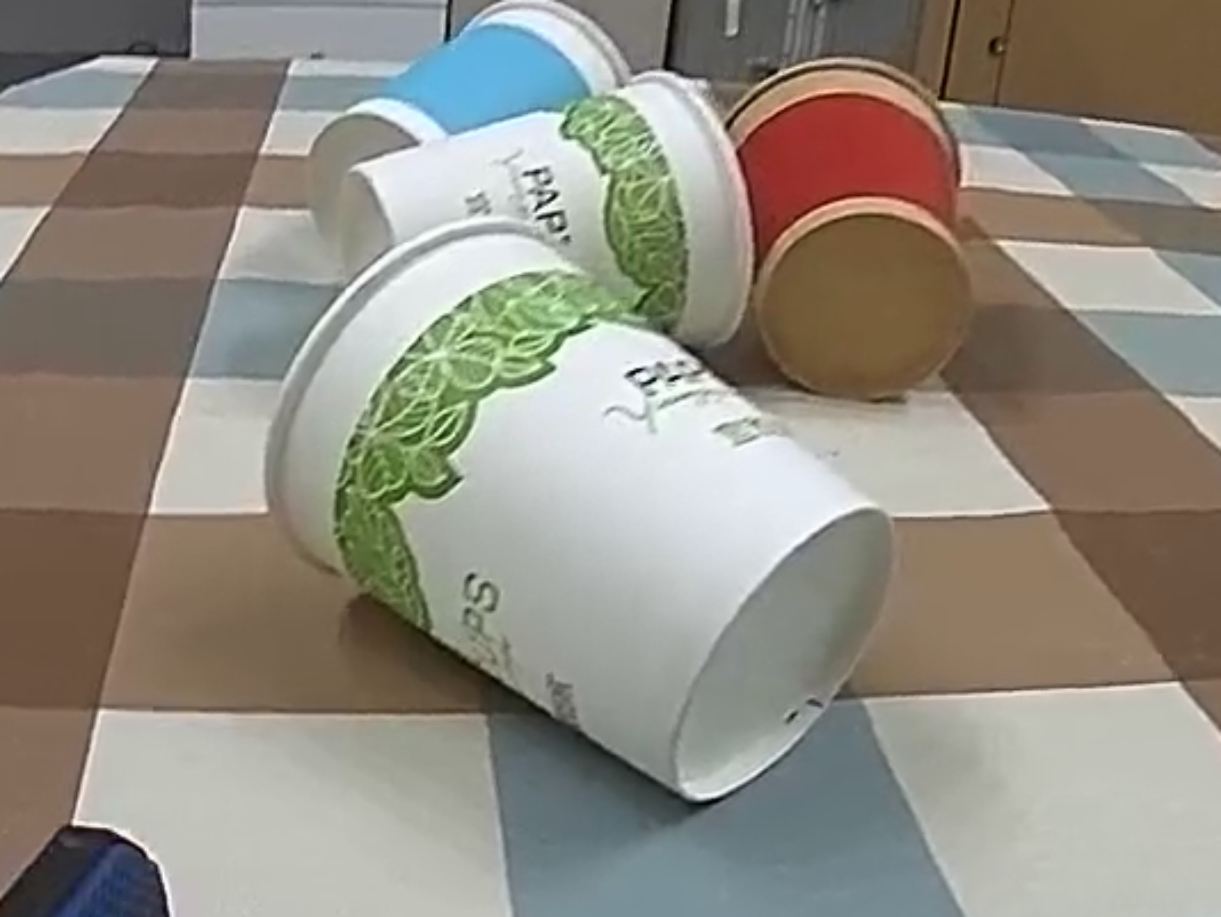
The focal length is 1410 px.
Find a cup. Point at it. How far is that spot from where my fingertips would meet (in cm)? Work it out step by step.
Where the fingertips would meet: at (746, 801), depth ≈ 13.1 cm
Cup: at (536, 479), depth ≈ 19.8 cm
Ahead = object depth − fingertip depth = 19.8 − 13.1 = 6.7 cm
Right of the fingertips ≈ -3.0 cm
Down from the fingertips ≈ -2.9 cm
Straight-line distance = √(ahead² + right² + down²) = √(6.7² + (-3.0)² + (-2.9)²) = 7.9 cm
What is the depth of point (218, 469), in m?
0.279
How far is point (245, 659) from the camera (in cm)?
22.6
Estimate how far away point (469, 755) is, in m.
0.213
